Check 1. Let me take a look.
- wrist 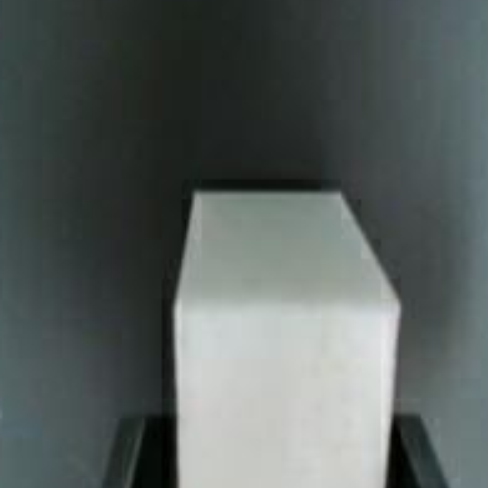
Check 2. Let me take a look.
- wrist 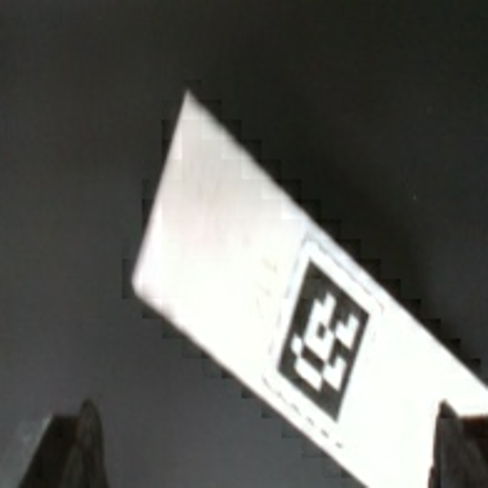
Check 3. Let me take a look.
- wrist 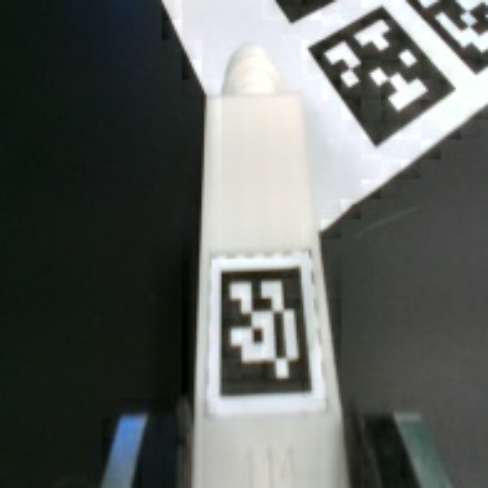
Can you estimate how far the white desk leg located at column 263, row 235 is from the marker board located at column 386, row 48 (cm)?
Roughly 13.3 centimeters.
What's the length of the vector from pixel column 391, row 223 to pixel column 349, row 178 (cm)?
Roughly 1.9 centimeters.
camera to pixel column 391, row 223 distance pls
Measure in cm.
Roughly 14.4 centimeters.
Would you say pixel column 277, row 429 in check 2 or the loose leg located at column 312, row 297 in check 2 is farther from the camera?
Pixel column 277, row 429 in check 2.
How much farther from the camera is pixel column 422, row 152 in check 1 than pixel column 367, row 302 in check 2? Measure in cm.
2.3 centimeters.
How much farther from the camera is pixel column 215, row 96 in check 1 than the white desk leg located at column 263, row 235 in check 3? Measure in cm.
4.3 centimeters.
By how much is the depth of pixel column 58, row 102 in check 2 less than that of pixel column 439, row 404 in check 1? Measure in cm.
2.4 centimeters.
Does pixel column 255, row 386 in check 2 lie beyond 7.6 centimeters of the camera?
Yep.
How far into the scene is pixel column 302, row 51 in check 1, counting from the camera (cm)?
Roughly 12.7 centimeters.
